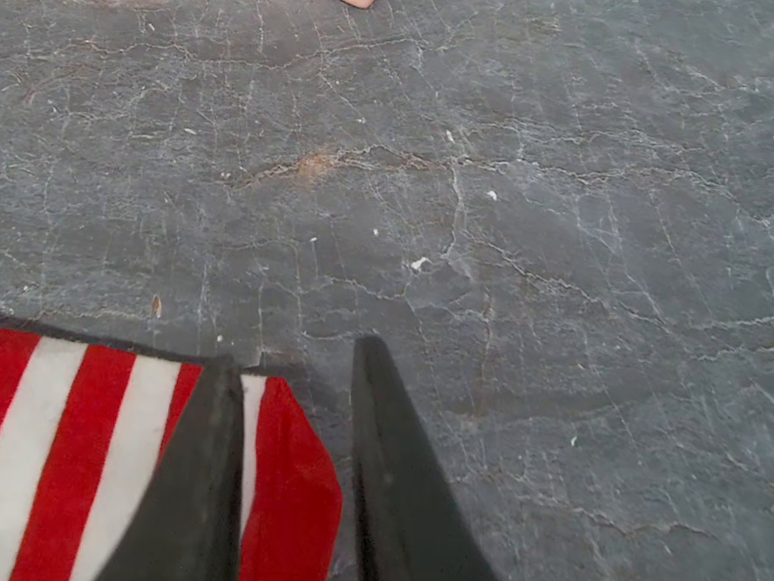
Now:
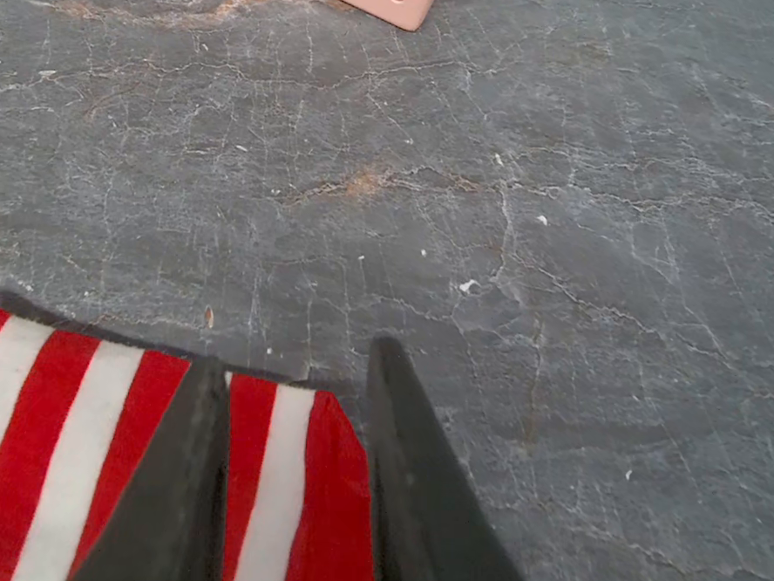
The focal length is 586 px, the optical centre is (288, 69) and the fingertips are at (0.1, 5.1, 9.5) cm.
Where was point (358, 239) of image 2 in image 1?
[310, 221]
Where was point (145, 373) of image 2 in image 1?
[90, 369]
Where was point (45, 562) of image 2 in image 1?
out of view
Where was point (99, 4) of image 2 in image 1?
out of view
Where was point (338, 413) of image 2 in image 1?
[289, 398]
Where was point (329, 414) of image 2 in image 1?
[280, 400]
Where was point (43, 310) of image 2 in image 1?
out of view
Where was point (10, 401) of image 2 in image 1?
out of view
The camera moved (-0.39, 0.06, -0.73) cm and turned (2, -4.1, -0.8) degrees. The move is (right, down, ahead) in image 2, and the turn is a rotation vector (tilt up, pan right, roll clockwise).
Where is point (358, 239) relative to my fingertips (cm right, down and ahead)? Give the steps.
In image 1: (310, 221)
Lens distortion: small
Without the rotation = (310, 221) rotated by (-2, 4.1, 0.8) degrees = (350, 244)
Disparity in x = 350 - 358 = -8 px, too small to triangulate
Estimated depth ≈ 24.1 cm
Right of the camera ≈ 2.9 cm
Down from the camera ≈ 6.5 cm
From the fingertips = (right, down, depth) - fingertips = (2.9, 6.5, 24.1) - (0.1, 5.1, 9.5) = (2.8, 1.4, 14.6) cm
Between the fingers? no
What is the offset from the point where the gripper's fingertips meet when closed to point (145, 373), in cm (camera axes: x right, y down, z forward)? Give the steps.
In image 1: (90, 369)
Lens distortion: small
Without the rotation = (90, 369) rotated by (-2, 4.1, 0.8) degrees = (128, 386)
Disparity in x = 128 - 145 = -17 px
Pixels from centre = 128 - 288 = -160 px
Depth = (focal length × move right - pixels from centre × move ahead) / disparity = (586 × (-0.39) - (-160) × (-0.73)) / (-17) = (-228.54 - 116.8) / (-17) = -345.34 / (-17) = 20.3 cm
Right of the camera ≈ -5.0 cm
Down from the camera ≈ 9.9 cm
From the fingertips = (right, down, depth) - fingertips = (-5.0, 9.9, 20.3) - (0.1, 5.1, 9.5) = (-5.1, 4.8, 10.8) cm
Between the fingers? no
